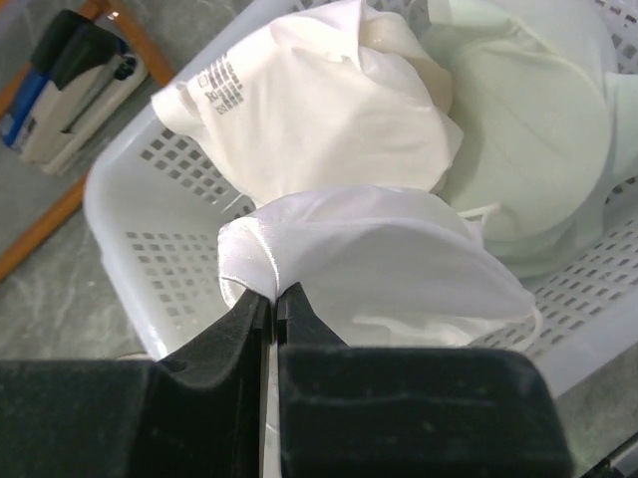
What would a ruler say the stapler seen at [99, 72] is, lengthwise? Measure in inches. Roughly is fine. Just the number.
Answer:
6
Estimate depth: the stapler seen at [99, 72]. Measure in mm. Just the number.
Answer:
391
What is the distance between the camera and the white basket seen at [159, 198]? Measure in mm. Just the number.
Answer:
315
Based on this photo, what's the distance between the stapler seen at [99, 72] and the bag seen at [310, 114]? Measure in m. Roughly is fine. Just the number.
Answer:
0.27
